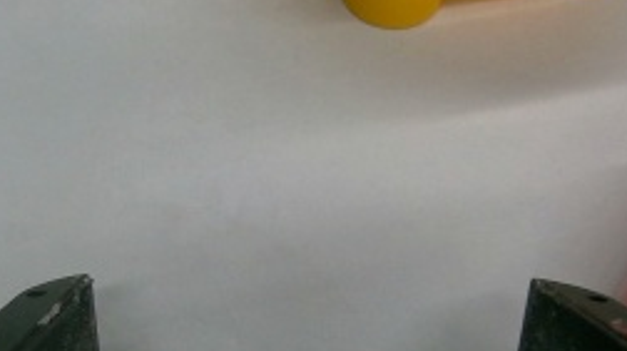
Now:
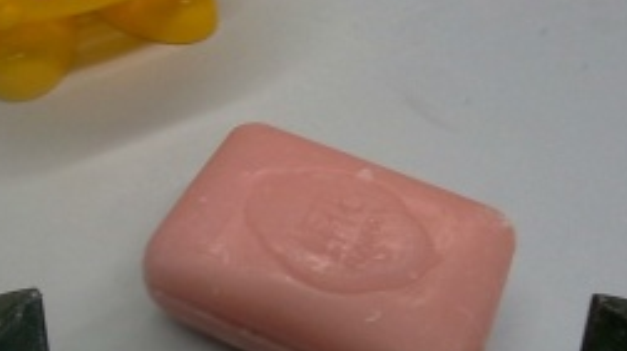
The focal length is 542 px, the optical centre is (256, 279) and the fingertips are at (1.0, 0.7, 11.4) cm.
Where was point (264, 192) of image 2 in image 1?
out of view
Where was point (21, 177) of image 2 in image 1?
[401, 118]
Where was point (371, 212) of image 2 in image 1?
out of view
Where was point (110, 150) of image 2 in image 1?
[506, 106]
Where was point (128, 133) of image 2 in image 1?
[525, 89]
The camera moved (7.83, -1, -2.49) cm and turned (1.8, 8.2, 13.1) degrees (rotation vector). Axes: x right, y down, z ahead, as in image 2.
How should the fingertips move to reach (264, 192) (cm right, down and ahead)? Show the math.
Match in image 1: out of view, so can't triangulate
Depth ≈ 12.5 cm
Right of the camera = (x - centre x) * depth / focal length = (264 - 256) * 12.5 / 542 = 0.2 cm
Down from the camera = (y - centre y) * depth / focal length = (192 - 279) * 12.5 / 542 = -2.0 cm
Offset = (right, down, depth) - fingertips = (0.2, -2.0, 12.5) - (1.0, 0.7, 11.4) = (-0.8, -2.7, 1.1) cm
Between the fingers? no
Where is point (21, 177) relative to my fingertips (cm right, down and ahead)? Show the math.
Match in image 1: (401, 118)
Lens distortion: small
Without the rotation = (401, 118) rotated by (-1.8, -8.2, -13.1) degrees = (283, 121)
Disparity in x = 283 - 21 = 262 px
Pixels from centre = 283 - 256 = 27 px
Depth = (focal length * move right - pixels from centre * move ahead) / disparity = (542 * 7.83 - 27 * (-2.49)) / 262 = (4243.86 - (-67.23)) / 262 = 4311.09 / 262 = 16.5 cm
Right of the camera = (x - centre x) * depth / focal length = (21 - 256) * 16.5 / 542 = -7.2 cm
Down from the camera = (y - centre y) * depth / focal length = (177 - 279) * 16.5 / 542 = -3.1 cm
Offset = (right, down, depth) - fingertips = (-7.2, -3.1, 16.5) - (1.0, 0.7, 11.4) = (-8.2, -3.8, 5.1) cm
Between the fingers? no
